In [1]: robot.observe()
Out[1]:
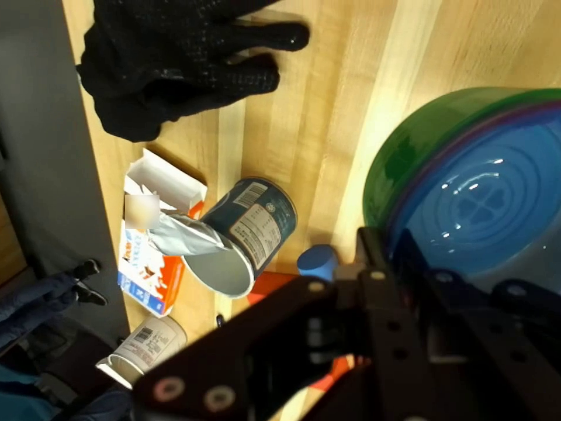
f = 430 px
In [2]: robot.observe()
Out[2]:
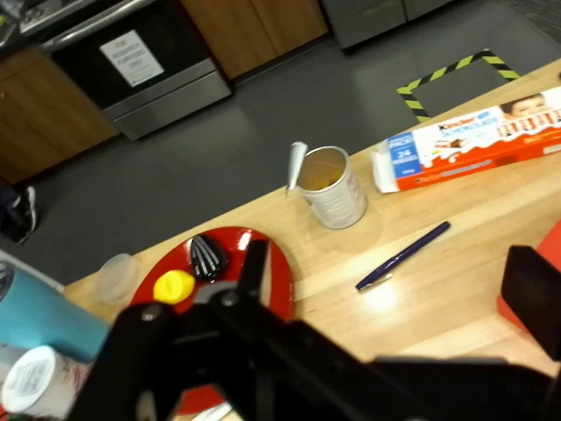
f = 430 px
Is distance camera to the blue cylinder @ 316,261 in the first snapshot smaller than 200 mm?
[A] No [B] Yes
[A]
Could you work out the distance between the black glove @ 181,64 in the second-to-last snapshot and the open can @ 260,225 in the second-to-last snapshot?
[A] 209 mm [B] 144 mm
[B]
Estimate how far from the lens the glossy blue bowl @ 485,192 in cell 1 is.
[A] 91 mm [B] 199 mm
[B]
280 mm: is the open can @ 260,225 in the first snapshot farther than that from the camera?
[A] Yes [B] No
[A]
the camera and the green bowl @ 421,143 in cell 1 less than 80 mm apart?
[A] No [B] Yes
[A]
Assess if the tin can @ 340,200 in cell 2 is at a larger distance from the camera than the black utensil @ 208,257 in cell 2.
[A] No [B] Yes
[A]
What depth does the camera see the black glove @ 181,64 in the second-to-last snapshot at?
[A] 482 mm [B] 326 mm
[B]
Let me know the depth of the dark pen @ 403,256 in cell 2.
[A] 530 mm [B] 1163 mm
[A]
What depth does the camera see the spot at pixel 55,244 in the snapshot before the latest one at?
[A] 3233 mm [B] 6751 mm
[A]
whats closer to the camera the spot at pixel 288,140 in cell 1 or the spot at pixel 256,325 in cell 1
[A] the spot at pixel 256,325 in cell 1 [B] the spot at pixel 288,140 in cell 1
[A]
